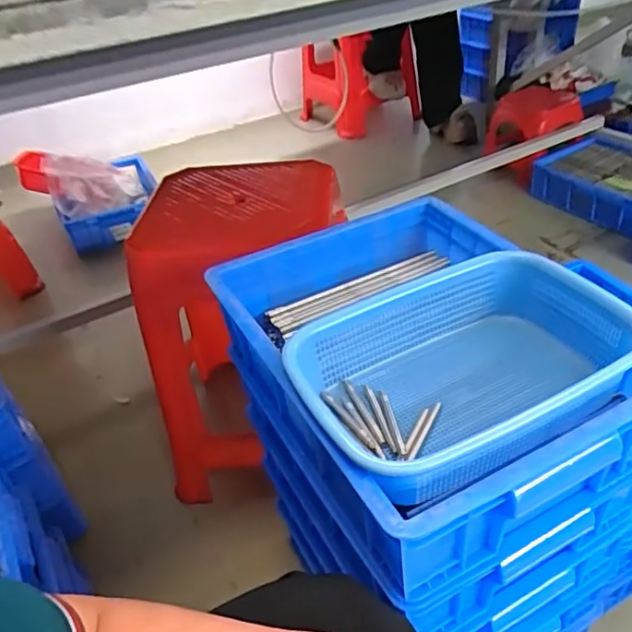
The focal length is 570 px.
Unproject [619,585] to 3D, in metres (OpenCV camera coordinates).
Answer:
(0.414, 0.366, 0.700)

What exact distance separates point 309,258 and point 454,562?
0.38m

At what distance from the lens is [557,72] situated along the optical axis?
6.754ft

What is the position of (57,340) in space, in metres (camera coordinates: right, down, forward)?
(-0.568, 0.066, 1.348)

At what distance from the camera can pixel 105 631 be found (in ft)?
1.06

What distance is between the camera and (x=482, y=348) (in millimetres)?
580

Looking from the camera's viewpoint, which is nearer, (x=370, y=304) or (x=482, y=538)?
(x=482, y=538)

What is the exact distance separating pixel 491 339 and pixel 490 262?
77 millimetres

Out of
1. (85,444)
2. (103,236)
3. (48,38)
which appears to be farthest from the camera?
(103,236)

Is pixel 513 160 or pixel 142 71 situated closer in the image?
pixel 142 71

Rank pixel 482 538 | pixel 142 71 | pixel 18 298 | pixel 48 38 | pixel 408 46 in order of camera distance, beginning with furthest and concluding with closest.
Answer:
pixel 408 46
pixel 18 298
pixel 142 71
pixel 48 38
pixel 482 538

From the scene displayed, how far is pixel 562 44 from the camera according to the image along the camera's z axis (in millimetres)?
2283

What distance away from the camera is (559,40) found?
227.5 centimetres

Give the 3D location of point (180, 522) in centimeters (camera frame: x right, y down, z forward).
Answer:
(-24.2, 37.4, 101.4)

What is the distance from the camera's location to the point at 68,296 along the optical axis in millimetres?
1722

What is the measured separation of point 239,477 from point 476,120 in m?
1.76

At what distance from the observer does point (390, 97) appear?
2.29 metres

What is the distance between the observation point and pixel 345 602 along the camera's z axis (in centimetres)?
39.1

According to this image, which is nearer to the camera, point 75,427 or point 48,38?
point 48,38

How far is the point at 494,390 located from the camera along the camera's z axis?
1.705 feet

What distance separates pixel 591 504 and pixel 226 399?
92.8cm

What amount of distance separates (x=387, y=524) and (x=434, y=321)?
0.892ft

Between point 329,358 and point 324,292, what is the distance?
0.540ft
